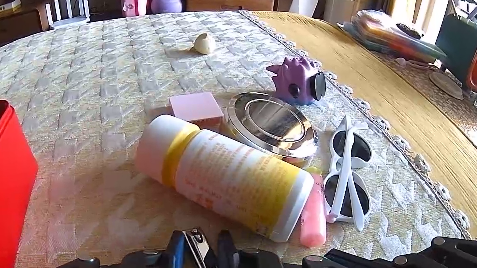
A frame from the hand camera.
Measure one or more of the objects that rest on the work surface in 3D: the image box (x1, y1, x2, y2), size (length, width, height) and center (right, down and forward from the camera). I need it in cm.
1. white yellow bottle: [135, 115, 313, 242]; [10.5, 3.3, 4.6]; [-1.4, 3.1, 17.3] cm

